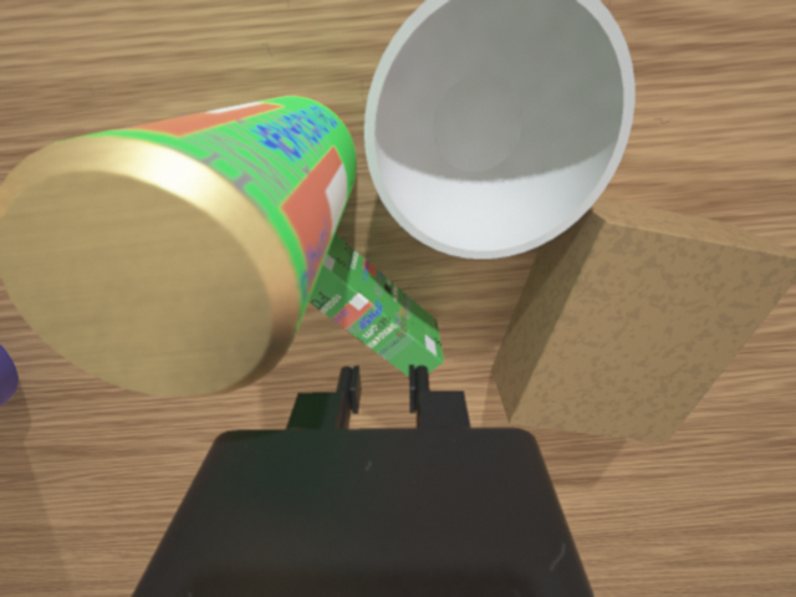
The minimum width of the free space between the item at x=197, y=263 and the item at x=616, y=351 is 10 cm.
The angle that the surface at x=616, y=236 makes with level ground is 0 deg.
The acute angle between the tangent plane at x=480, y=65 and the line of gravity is 56 deg.
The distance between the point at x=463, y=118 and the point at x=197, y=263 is 15 cm.
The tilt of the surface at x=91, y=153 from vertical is 45 deg.
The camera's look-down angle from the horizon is 60 deg.
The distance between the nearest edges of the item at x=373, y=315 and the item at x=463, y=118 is 4 cm.
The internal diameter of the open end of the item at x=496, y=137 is 9 cm.
